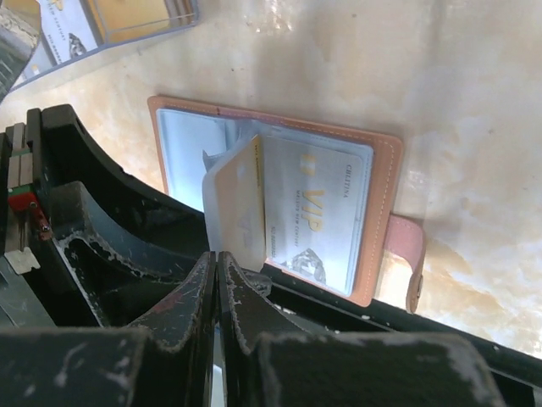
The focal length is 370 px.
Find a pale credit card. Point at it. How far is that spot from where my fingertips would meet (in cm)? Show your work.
Where the fingertips would meet: at (217, 256), depth ≈ 14.9 cm
Pale credit card: at (315, 188), depth ≈ 20.0 cm
Ahead = object depth − fingertip depth = 20.0 − 14.9 = 5.1 cm
Right of the fingertips ≈ 5.2 cm
Down from the fingertips ≈ -3.0 cm
Straight-line distance = √(ahead² + right² + down²) = √(5.1² + 5.2² + (-3.0)²) = 7.9 cm
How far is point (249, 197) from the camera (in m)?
0.20
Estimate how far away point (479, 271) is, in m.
0.17
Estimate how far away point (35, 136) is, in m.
0.13
